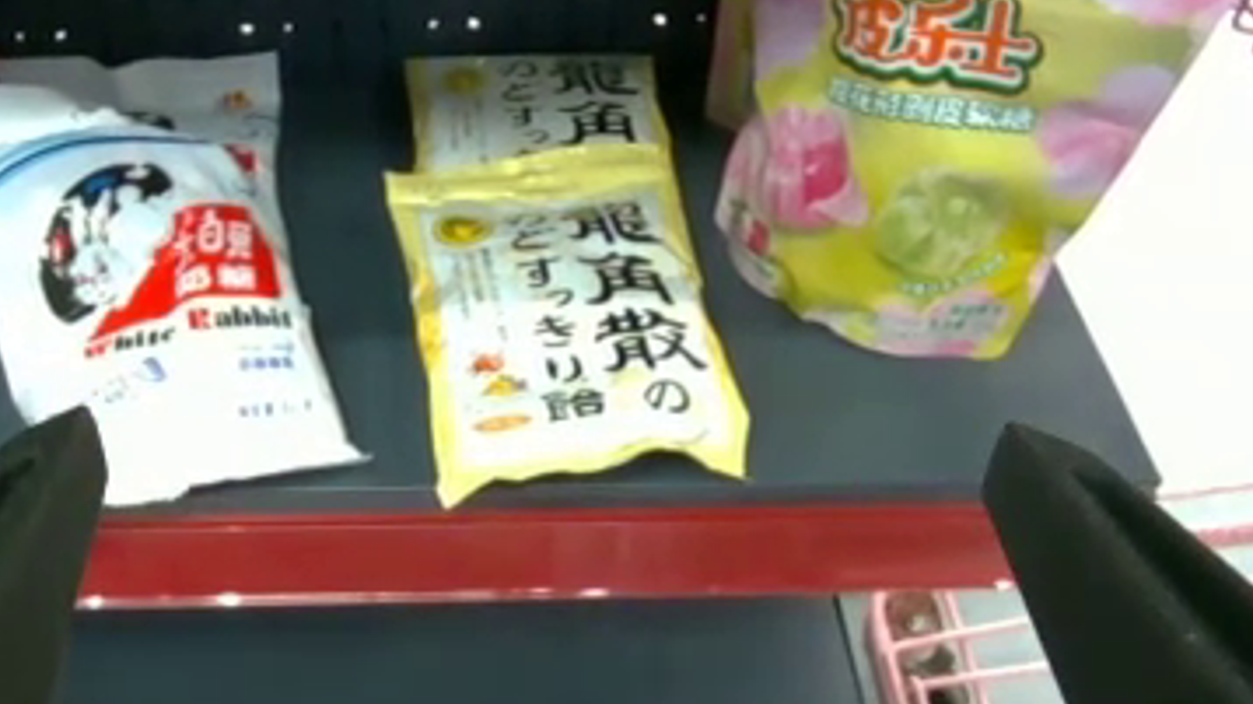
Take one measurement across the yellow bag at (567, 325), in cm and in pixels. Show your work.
True size ≈ 12.1 cm
Edge pixels: (422, 347), (702, 305)
Apparent size = sqrt((702 - 422)^2 + (347 - 305)^2) = 283 px
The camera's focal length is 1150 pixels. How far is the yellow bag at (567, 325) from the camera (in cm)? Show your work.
Distance = focal length * true size / apparent size = 1150 * 12.1 / 283 = 49.2 cm
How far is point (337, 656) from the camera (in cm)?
83.3
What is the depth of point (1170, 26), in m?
0.379
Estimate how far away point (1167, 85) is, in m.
0.392
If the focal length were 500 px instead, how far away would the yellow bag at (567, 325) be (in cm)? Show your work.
Distance = focal length * true size / apparent size = 500 * 12.1 / 283 = 21.4 cm
